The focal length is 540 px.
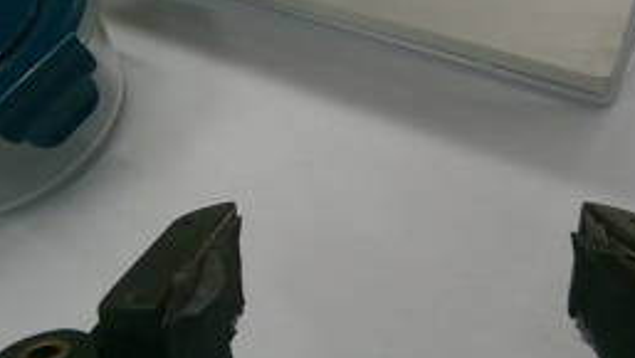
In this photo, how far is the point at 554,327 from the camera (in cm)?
18.0

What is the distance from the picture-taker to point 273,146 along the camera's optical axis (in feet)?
0.855

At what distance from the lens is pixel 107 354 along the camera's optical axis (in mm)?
70

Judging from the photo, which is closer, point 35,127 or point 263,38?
point 35,127

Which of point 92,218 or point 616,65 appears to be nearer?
point 616,65

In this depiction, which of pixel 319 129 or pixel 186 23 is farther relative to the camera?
pixel 186 23

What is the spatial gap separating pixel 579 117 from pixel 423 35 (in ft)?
0.273

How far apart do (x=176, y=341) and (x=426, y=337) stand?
13.6cm

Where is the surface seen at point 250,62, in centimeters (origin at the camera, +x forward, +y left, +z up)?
(29.9, 3.5, 6.3)

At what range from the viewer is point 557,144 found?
0.733 ft

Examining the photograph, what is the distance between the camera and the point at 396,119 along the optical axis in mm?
252

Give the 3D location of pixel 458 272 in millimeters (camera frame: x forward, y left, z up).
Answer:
(201, -54, -36)

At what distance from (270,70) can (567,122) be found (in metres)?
0.151

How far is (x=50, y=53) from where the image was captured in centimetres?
22.4

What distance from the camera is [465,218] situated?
21.4 cm

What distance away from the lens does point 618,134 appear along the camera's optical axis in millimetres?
219

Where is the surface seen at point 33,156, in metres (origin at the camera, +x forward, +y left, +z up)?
(0.250, 0.125, 0.009)

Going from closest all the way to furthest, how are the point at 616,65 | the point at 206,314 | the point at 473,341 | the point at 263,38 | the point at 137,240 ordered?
the point at 206,314 → the point at 473,341 → the point at 616,65 → the point at 137,240 → the point at 263,38

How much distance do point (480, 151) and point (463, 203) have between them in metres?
0.028

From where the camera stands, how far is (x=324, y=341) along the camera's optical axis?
19.8cm

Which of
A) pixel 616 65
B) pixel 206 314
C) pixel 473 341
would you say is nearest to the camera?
pixel 206 314

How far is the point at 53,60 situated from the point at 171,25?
120 mm
